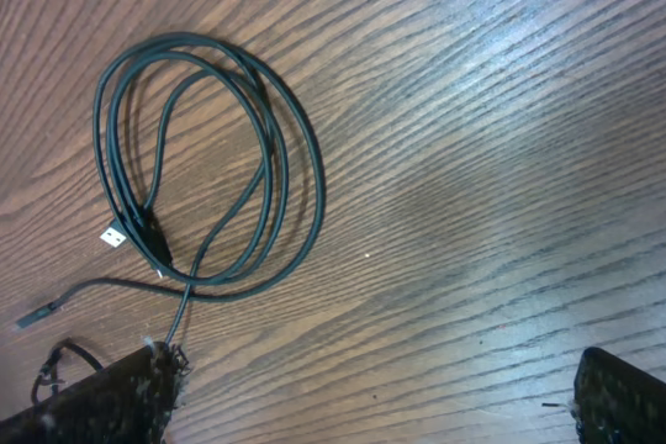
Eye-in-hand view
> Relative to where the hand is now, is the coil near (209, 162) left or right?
Left
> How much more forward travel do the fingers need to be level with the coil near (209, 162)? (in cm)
14.5 centimeters
